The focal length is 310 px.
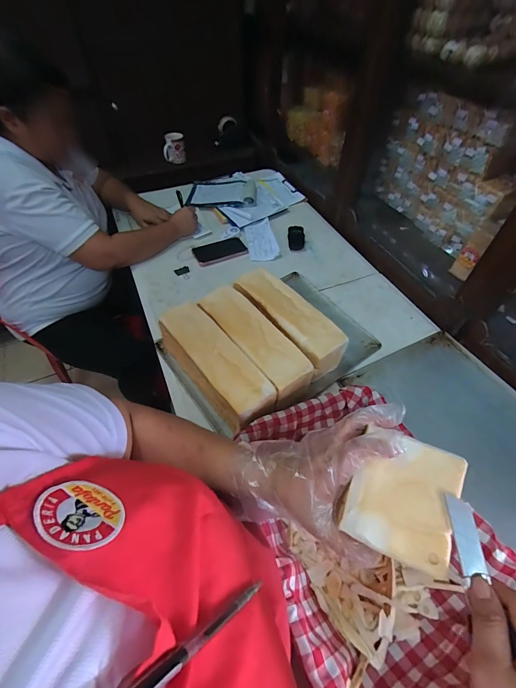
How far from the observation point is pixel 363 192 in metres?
1.01

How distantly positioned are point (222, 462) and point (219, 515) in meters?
0.10

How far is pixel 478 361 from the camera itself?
2.405ft

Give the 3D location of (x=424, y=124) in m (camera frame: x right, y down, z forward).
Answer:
(0.415, -0.550, 0.783)

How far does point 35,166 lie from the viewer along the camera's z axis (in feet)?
2.35

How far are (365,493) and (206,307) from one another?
49.1 cm

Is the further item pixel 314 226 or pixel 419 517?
pixel 314 226

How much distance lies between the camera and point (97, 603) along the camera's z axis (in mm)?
169

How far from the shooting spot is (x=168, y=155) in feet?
4.08

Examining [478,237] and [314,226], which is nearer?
[478,237]

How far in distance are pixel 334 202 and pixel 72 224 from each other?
81.0 centimetres

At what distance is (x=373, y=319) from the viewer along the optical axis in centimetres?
83.3

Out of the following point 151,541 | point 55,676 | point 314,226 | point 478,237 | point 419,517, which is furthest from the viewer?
point 314,226

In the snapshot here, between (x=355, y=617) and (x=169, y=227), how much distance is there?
1001mm

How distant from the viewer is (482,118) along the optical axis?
2.139 feet

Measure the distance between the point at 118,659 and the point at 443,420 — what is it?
2.314 feet

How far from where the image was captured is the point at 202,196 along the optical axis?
110.9 centimetres

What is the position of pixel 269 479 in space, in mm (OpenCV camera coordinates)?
(13, 149, 342)

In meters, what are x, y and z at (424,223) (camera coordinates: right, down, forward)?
(0.461, -0.334, 0.865)

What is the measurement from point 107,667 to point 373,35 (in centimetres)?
114.9

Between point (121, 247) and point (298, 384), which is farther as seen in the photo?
point (121, 247)

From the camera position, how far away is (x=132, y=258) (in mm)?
884

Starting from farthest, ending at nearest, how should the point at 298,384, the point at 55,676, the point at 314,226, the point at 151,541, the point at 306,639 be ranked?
the point at 314,226
the point at 298,384
the point at 306,639
the point at 151,541
the point at 55,676
